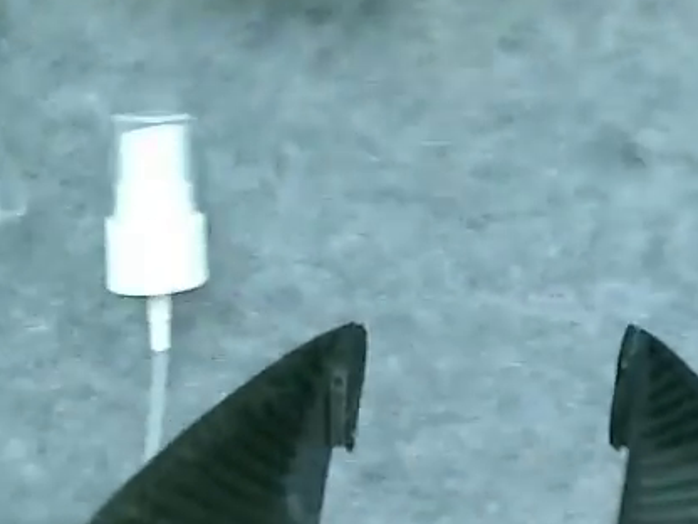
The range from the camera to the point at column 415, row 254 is 191 mm.
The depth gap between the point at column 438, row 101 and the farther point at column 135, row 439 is 42 mm.
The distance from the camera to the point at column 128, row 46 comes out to 180 mm.
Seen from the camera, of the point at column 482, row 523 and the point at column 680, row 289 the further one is the point at column 482, row 523.
